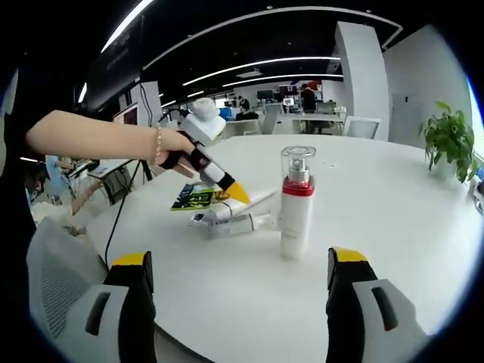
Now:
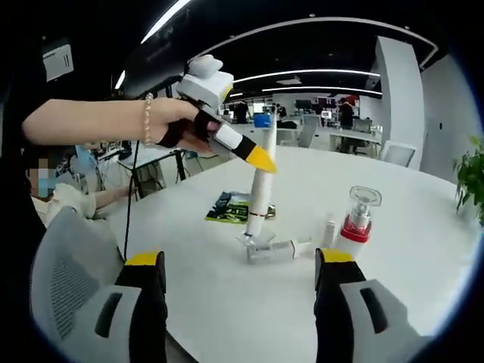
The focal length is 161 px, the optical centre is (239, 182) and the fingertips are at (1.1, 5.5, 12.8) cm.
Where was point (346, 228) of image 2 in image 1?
[287, 185]
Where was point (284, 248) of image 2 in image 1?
[243, 220]
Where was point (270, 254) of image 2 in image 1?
[229, 226]
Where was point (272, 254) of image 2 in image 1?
[231, 226]
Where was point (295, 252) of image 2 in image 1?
[254, 224]
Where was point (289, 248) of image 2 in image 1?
[247, 220]
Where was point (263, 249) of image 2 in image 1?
[222, 222]
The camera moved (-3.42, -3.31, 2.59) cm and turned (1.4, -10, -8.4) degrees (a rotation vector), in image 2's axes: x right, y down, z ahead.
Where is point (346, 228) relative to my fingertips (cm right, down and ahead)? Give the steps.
Same point in image 1: (287, 185)
Lens distortion: too large to triangulate
Depth ~ 14.3 cm
Right of the camera ~ 11.8 cm
Down from the camera ~ 5.1 cm
Offset = (right, down, depth) - fingertips = (11.8, 5.1, 14.3) - (1.1, 5.5, 12.8) = (10.7, -0.4, 1.5) cm
Would closing now pinch that exact spot? no
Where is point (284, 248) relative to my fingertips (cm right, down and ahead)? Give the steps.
Same point in image 1: (243, 220)
Lens distortion: too large to triangulate
Depth ~ 25.6 cm
Right of the camera ~ 7.9 cm
Down from the camera ~ 11.6 cm
Offset = (right, down, depth) - fingertips = (7.9, 11.6, 25.6) - (1.1, 5.5, 12.8) = (6.8, 6.1, 12.8) cm
Would closing now pinch that exact spot? no
